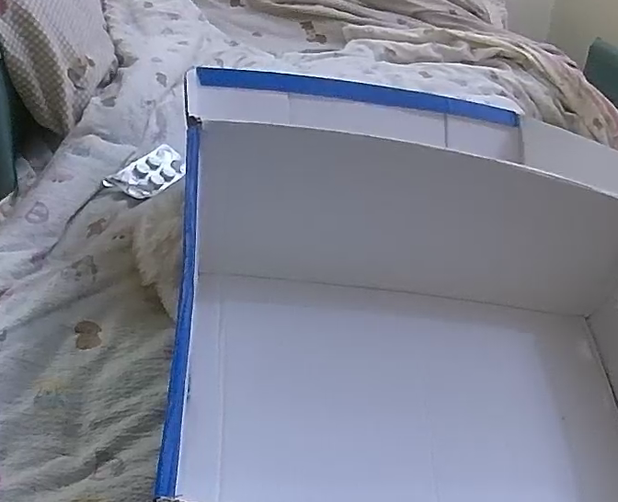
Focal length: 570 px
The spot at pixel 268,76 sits 55.0 centimeters from the camera.
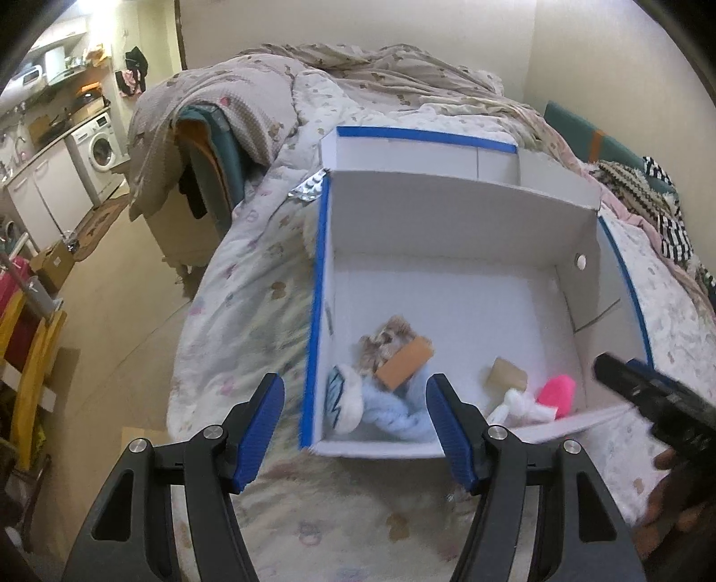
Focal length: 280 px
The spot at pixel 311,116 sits 61.5 centimeters from the camera.
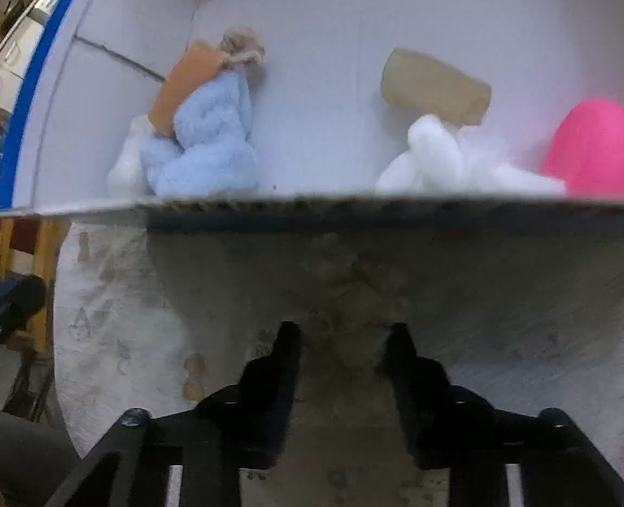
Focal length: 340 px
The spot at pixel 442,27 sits 13.0 centimeters from the camera.
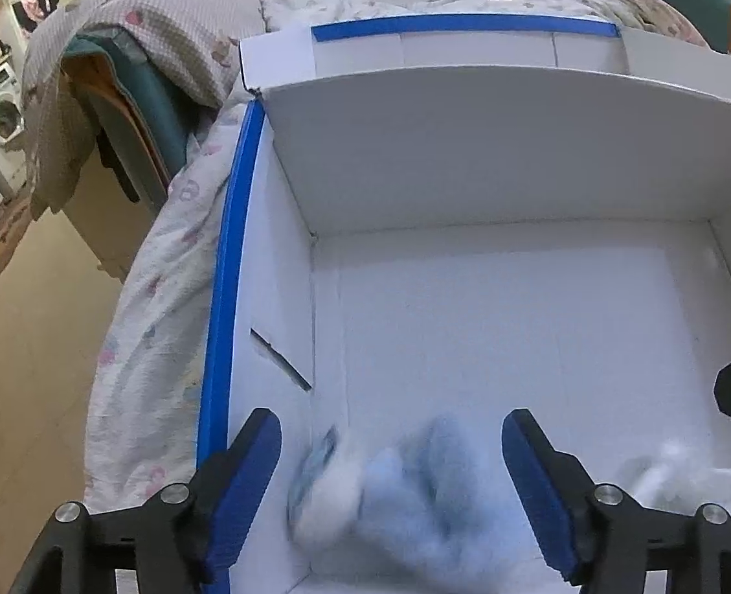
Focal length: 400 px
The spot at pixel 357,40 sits 34.4 centimeters from the camera.
